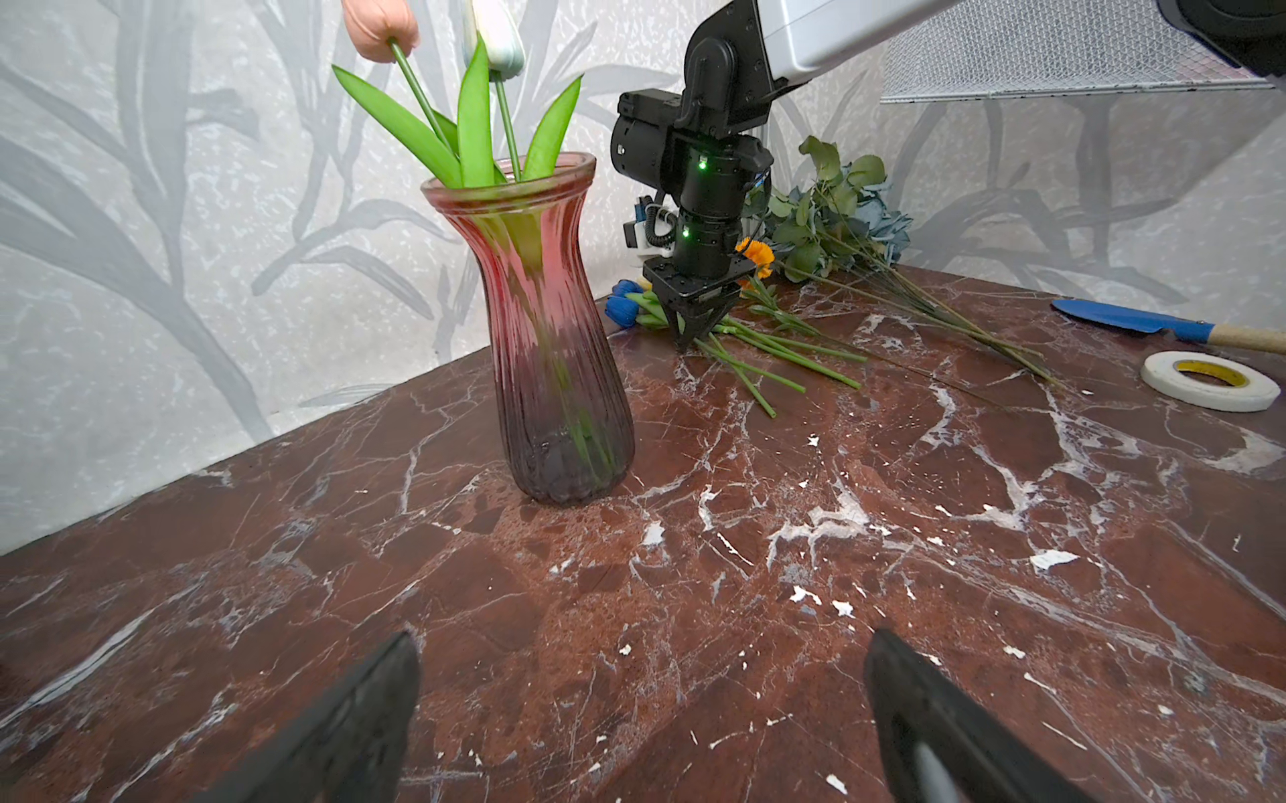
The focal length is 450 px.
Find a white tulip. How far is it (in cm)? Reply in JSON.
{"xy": [511, 59], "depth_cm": 27.1}
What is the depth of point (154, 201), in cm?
39.2
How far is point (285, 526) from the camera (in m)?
0.365
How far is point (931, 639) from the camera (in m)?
0.243
